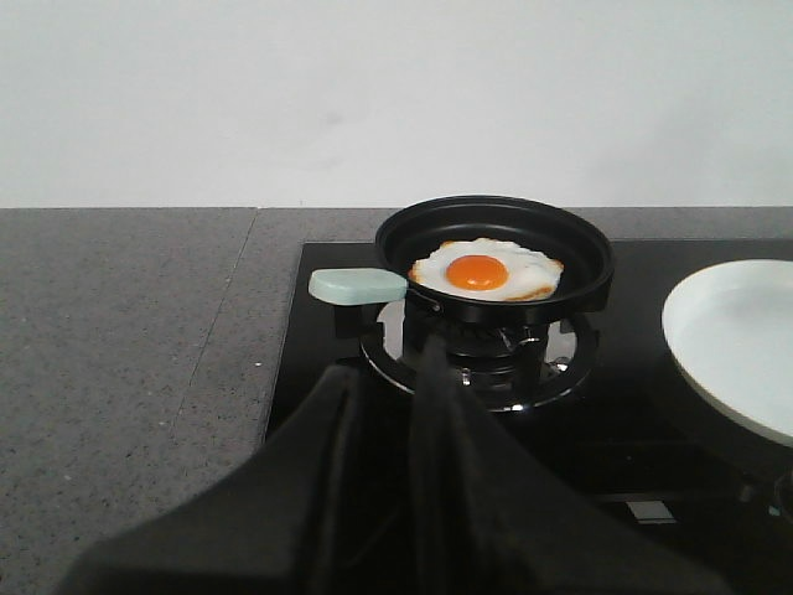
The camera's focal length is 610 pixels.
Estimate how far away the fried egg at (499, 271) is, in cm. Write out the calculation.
True span ~ 9.8 cm
Edges: (421, 259), (558, 280)
Span in pixels = sqrt((558 - 421)**2 + (280 - 259)**2) = 139 px
Distance = focal length * true span / span in pixels = 610 * 9.8 / 139 = 43.0 cm
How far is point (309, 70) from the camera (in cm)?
62.2
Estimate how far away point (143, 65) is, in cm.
60.8
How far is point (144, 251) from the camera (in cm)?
59.7
